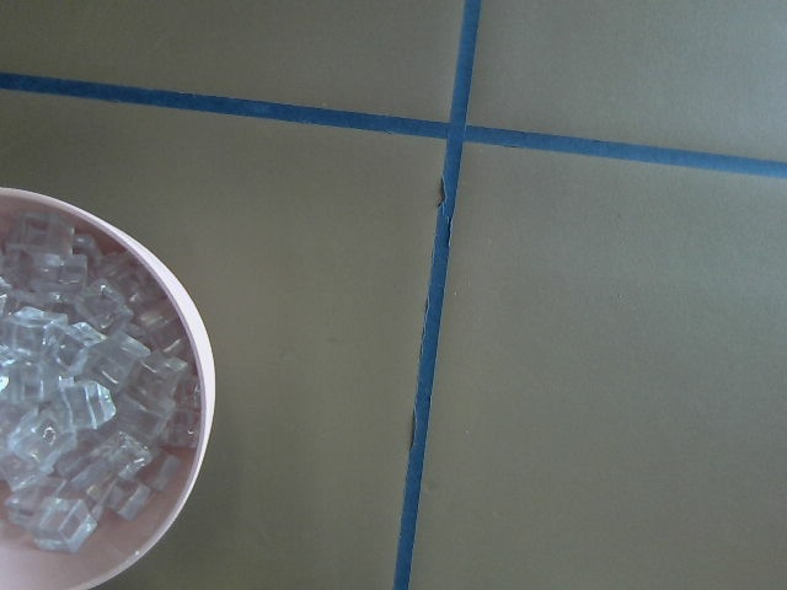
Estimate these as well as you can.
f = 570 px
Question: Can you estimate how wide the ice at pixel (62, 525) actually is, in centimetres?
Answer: roughly 3.7cm

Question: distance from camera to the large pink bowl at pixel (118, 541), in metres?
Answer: roughly 0.301m

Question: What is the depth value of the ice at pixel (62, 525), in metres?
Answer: roughly 0.311m

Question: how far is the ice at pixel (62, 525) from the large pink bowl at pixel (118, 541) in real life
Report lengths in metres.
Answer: roughly 0.038m

